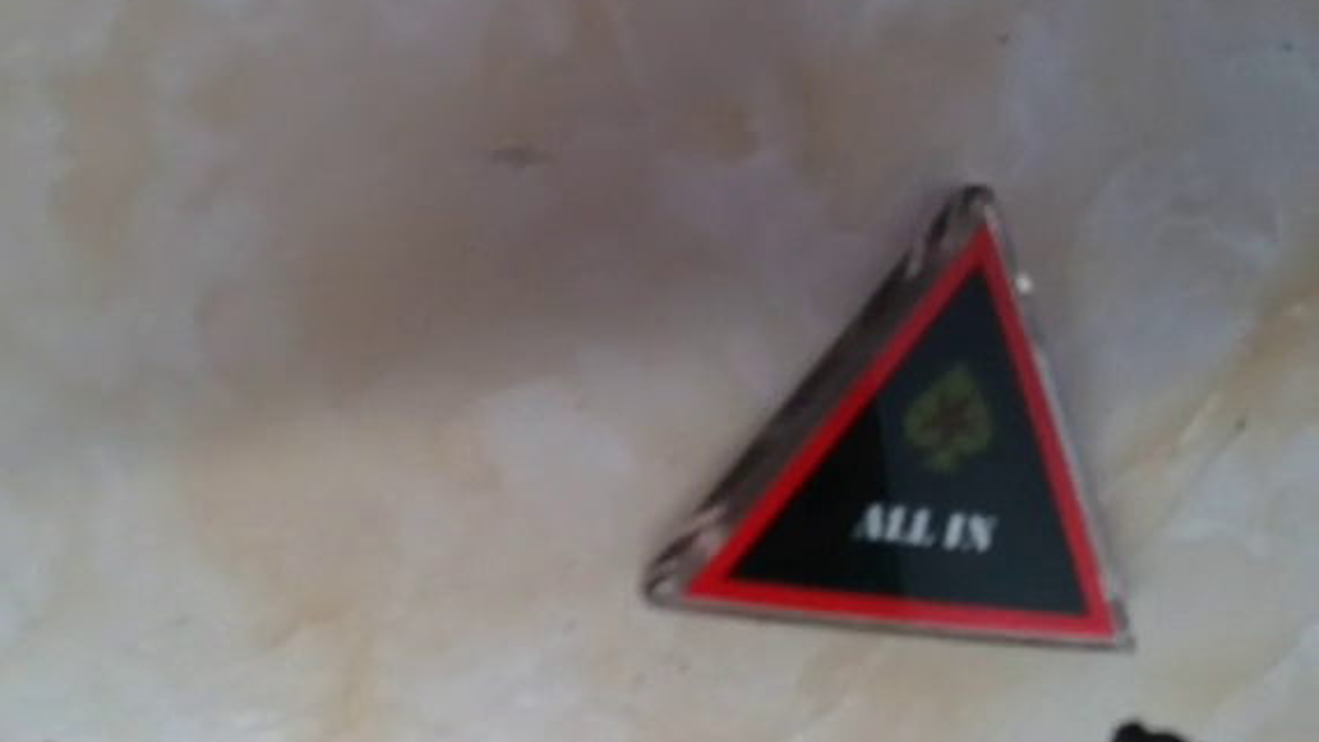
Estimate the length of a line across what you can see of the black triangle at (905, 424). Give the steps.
Real size ≈ 5.2 cm
Endpoints: (886, 624), (924, 236)
Size in pixels = √((924 − 886)² + (624 − 236)²) = 390 px
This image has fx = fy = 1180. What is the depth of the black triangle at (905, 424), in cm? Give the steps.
Depth = focal length × real size / size in pixels = 1180 × 5.2 / 390 = 15.7 cm
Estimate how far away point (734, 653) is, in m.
0.155
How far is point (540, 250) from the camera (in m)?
0.154
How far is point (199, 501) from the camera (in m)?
0.152
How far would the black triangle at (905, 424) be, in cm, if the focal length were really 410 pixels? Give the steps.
Depth = focal length × real size / size in pixels = 410 × 5.2 / 390 = 5.5 cm
